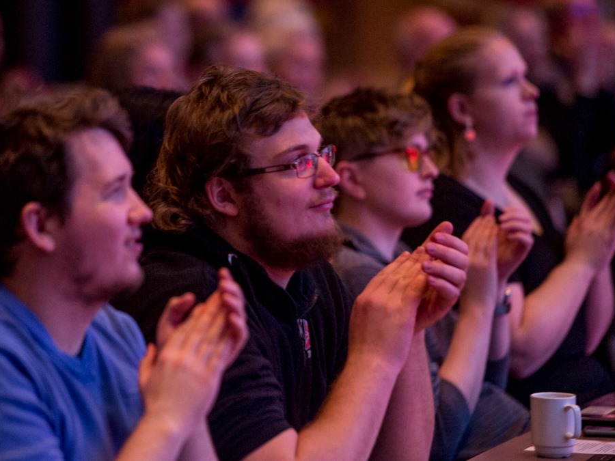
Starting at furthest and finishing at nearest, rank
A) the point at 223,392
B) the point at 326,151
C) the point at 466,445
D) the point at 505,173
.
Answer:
the point at 505,173 > the point at 466,445 > the point at 326,151 > the point at 223,392

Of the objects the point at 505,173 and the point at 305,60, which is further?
the point at 305,60

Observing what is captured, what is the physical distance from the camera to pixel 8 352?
2.96 meters

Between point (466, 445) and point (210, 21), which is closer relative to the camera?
point (466, 445)

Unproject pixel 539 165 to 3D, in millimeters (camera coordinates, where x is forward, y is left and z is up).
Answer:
(11072, -1169, 327)

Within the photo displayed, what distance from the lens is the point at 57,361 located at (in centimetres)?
309

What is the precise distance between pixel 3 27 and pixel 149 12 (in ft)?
12.1

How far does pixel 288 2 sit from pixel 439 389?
10.8 metres

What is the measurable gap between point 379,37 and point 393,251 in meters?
13.5

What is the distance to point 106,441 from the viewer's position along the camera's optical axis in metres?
3.19

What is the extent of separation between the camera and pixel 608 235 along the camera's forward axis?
6053 mm

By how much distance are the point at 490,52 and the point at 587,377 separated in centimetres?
102

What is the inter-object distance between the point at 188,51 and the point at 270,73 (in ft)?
27.3

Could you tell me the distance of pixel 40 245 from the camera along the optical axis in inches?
121

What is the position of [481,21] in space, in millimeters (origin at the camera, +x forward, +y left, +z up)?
(15391, -1219, 1466)

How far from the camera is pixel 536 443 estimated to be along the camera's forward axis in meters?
4.02

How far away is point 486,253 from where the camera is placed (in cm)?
512

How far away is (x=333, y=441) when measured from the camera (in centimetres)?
365

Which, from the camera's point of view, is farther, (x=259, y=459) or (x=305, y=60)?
(x=305, y=60)

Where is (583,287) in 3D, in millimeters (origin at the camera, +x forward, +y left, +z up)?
(6044, -758, -156)

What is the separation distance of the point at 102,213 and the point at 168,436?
360mm

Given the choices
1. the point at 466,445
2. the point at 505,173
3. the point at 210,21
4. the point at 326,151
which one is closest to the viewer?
the point at 326,151

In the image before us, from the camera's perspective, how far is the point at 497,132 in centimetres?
638
